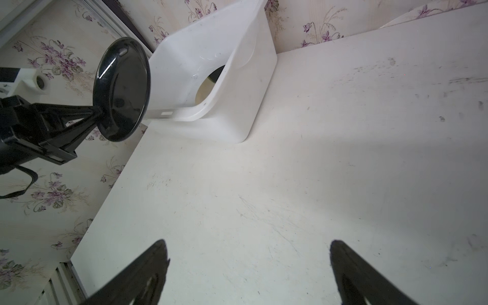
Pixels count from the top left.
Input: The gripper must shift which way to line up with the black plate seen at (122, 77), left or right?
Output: left
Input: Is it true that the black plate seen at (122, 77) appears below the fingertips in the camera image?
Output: nope
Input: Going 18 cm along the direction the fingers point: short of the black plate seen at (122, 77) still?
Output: yep
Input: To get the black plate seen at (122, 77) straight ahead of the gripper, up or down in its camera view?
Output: up
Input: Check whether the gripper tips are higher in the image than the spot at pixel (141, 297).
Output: yep
